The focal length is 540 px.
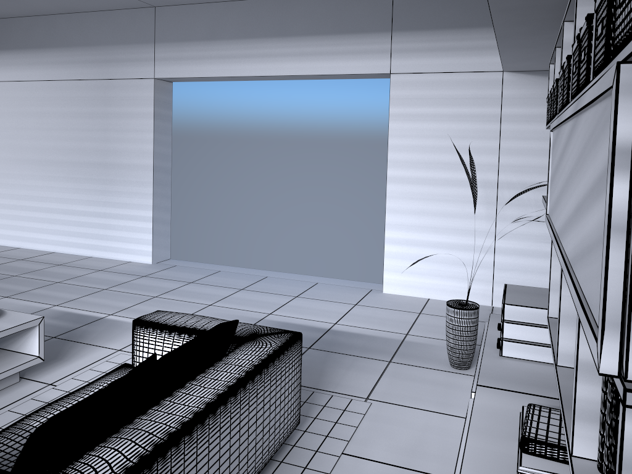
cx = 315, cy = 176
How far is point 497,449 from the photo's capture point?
1891mm

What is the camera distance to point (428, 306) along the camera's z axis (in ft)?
16.8

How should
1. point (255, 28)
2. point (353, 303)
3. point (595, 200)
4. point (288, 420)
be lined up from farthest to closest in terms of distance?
1. point (255, 28)
2. point (353, 303)
3. point (288, 420)
4. point (595, 200)

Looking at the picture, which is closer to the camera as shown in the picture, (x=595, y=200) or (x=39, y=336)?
(x=595, y=200)

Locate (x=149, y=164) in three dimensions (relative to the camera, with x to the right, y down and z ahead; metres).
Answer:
(-2.00, -0.14, 6.51)

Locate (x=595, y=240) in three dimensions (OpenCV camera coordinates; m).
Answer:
(0.44, 0.10, 0.86)

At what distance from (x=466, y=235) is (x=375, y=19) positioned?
7.60 feet

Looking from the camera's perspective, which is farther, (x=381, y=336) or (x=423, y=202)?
(x=423, y=202)

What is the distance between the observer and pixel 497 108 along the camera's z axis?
16.7 ft

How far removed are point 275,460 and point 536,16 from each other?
2641 mm

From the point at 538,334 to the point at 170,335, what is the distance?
1824 mm

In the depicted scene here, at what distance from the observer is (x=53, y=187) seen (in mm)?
7048

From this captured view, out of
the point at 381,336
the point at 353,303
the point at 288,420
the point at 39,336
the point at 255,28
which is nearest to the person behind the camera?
the point at 288,420

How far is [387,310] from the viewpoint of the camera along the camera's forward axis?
496 centimetres

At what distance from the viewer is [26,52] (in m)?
7.11

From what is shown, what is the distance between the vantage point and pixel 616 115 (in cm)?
68

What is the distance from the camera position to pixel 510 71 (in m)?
5.04

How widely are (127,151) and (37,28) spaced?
2.12 metres

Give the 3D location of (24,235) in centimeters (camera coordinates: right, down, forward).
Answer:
(-389, 79, 727)

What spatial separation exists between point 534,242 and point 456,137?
1.21 meters

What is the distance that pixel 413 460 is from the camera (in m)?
2.59

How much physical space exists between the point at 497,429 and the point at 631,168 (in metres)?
1.67

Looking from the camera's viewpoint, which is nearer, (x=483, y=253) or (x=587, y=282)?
(x=587, y=282)
